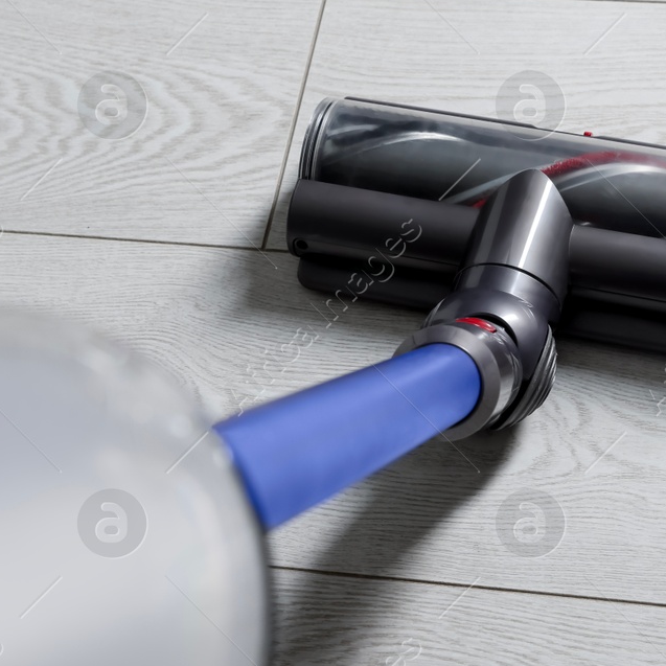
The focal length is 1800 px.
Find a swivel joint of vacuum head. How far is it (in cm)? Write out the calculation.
Location: (511, 296)
Endpoints: (491, 427), (528, 169)
Apparent size = √((528 - 491)² + (427 - 169)²) = 261 px
Actual size ≈ 12.8 cm
Depth = focal length × actual size / apparent size = 1800 × 12.8 / 261 = 88.3 cm
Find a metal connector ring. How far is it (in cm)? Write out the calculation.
Location: (485, 360)
Endpoints: (450, 323), (502, 413)
Apparent size = √((502 - 450)² + (413 - 323)²) = 104 px
Actual size ≈ 4.9 cm
Depth = focal length × actual size / apparent size = 1800 × 4.9 / 104 = 84.8 cm
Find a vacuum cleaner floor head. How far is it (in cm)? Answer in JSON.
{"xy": [614, 200], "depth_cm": 90.5}
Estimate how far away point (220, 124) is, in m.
1.032
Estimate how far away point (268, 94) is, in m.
1.041
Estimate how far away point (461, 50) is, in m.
1.046
